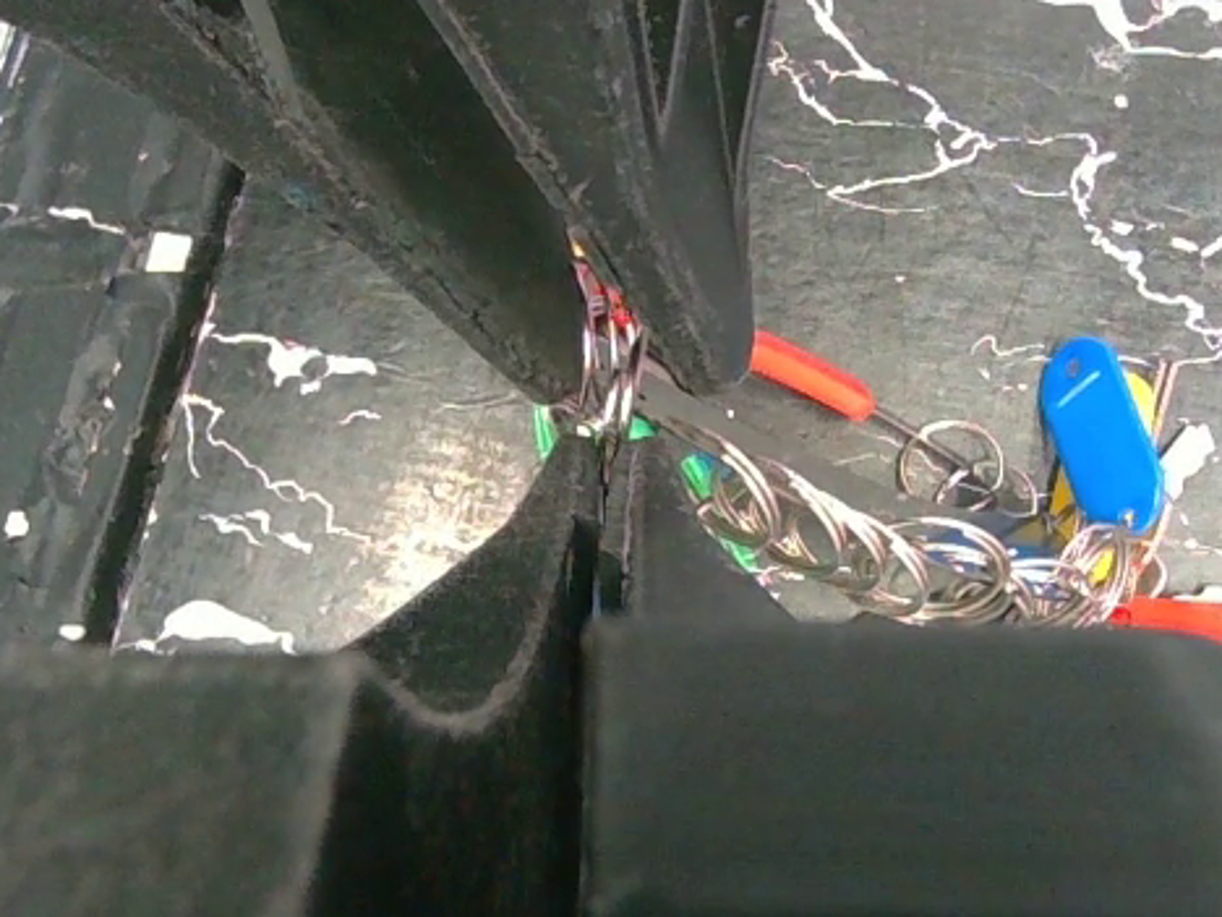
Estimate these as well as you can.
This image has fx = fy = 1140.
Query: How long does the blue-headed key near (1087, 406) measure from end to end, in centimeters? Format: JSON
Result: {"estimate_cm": 4.5}
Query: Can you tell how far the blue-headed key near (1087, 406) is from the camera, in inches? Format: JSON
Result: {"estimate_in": 10.0}
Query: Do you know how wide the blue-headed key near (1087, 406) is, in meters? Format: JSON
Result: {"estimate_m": 0.019}
